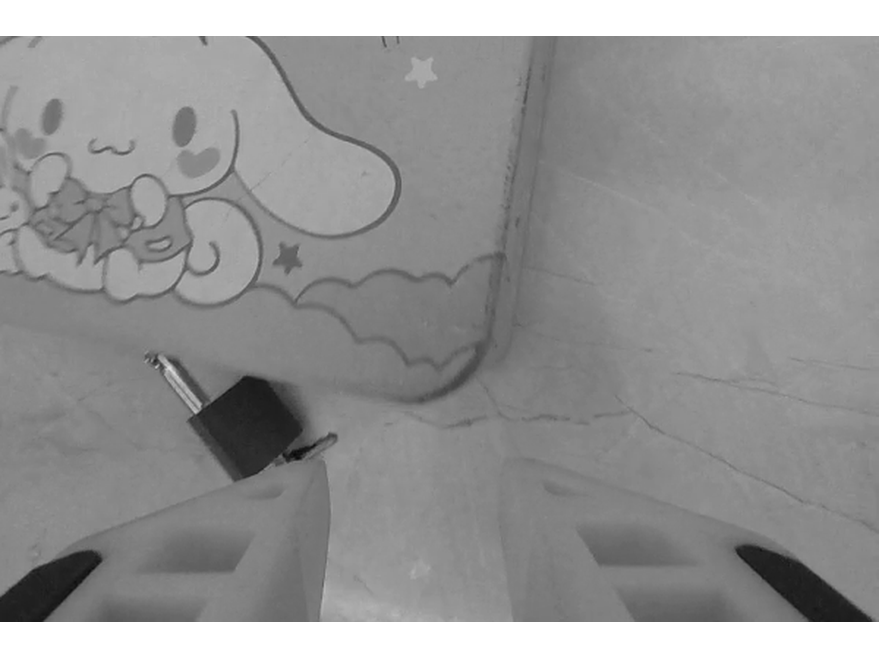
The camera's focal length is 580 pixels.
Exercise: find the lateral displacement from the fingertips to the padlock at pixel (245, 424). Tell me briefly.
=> I'd say 4.8 centimetres left.
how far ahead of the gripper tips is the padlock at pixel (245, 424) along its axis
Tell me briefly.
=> Roughly 6.2 centimetres.
